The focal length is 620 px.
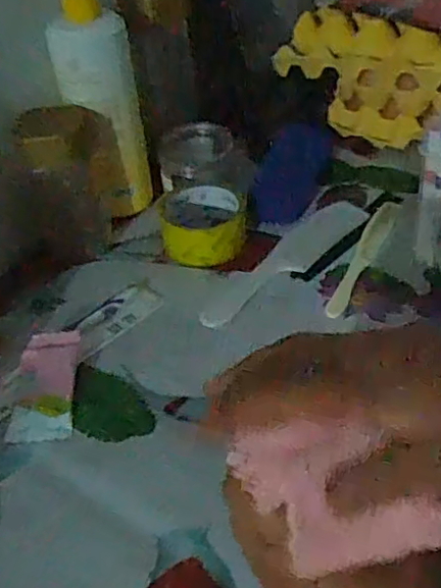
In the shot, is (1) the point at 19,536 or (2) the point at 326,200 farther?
(2) the point at 326,200

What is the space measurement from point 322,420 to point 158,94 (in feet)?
1.745

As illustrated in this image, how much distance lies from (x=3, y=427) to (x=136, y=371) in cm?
11.5

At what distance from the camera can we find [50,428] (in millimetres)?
492

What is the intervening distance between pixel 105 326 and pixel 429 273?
31.3 centimetres

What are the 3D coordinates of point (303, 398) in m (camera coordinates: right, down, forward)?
(0.037, 0.046, 0.275)

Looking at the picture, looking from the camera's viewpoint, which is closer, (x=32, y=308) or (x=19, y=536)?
(x=19, y=536)

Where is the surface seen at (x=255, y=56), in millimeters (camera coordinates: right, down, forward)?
(43, -289, 768)

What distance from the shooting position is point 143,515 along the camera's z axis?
431mm

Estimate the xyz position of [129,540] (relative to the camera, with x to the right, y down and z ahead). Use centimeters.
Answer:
(-6.2, 16.8, 41.9)

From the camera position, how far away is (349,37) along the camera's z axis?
0.720m

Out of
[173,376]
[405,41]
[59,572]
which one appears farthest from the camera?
[405,41]

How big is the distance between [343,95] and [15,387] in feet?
1.713

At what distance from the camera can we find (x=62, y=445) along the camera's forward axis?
48.2 cm

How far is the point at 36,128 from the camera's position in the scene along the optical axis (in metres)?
0.636

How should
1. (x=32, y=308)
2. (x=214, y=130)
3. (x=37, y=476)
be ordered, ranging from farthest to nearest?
1. (x=214, y=130)
2. (x=32, y=308)
3. (x=37, y=476)

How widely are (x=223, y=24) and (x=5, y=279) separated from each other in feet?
1.293

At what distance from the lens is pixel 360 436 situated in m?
0.256

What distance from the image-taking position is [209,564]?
0.394 meters

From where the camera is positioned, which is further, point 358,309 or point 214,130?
point 214,130

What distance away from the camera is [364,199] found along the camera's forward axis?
2.320 feet

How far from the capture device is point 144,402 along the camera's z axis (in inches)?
19.89

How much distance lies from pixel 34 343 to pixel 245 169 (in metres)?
0.332
